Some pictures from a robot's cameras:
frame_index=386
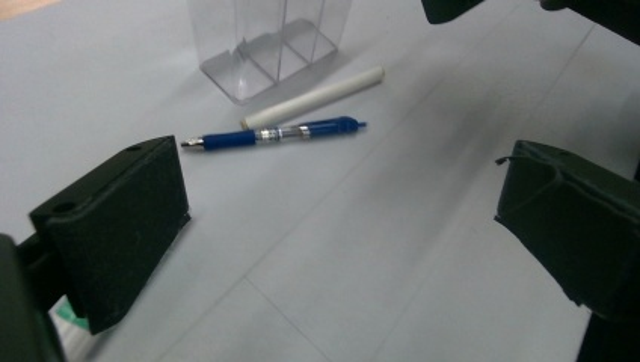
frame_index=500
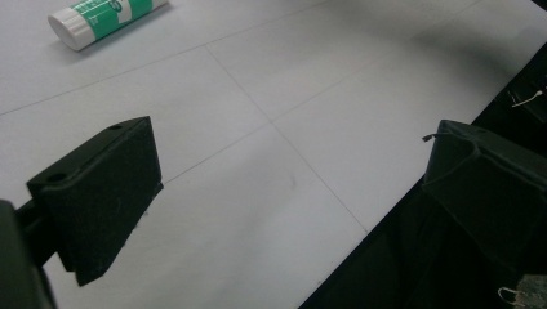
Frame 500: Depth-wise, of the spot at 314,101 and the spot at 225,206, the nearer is the spot at 225,206.
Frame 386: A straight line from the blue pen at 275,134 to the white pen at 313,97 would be 5 cm long.
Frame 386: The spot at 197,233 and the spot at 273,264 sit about 6 cm from each other.
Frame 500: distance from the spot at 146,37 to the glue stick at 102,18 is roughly 3 cm
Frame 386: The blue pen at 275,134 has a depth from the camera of 26 cm.
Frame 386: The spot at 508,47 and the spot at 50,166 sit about 46 cm from each other.
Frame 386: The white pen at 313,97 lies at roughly 28 cm from the camera.
